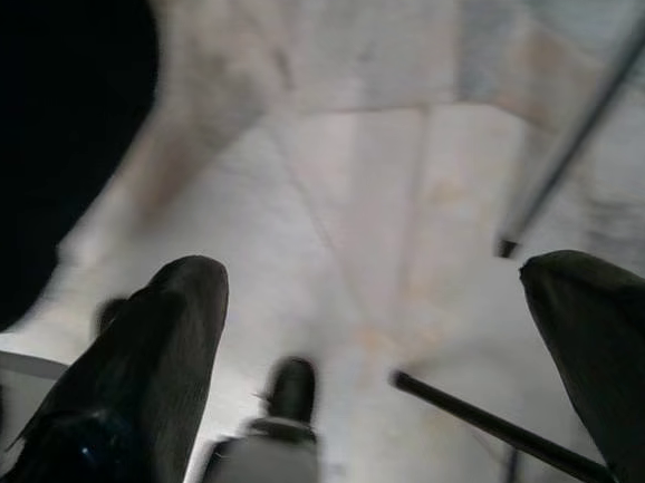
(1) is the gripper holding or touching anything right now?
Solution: No, there's nothing between the two dark fingertips and they don't appear to be touching anything.
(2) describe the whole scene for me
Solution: The camera looks down at a pale stone-like floor with pinkish and grey patches and visible seams, and the image is blurred. Dark gripper fingers come in at the lower left and right, with what looks like a dark shoe and a grey trouser leg at the bottom between them. Thin dark poles or legs are on the right, and a big black shape fills the upper left.
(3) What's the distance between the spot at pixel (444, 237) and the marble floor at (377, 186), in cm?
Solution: 11.8
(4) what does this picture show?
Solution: A blurry downward view of a pale, marble-like floor with two dark gripper fingers, a dark shoe and some thin dark poles or legs.
